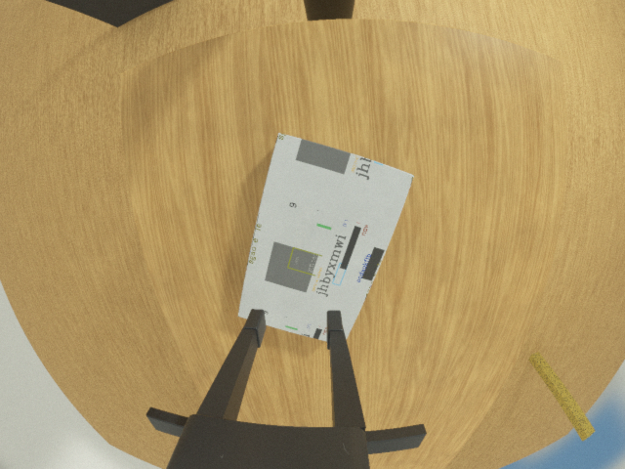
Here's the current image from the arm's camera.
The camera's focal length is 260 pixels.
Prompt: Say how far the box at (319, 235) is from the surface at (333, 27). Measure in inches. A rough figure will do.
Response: 9

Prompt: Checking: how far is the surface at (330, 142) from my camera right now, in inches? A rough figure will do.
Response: 10

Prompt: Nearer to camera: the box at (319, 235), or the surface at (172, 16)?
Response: box at (319, 235)

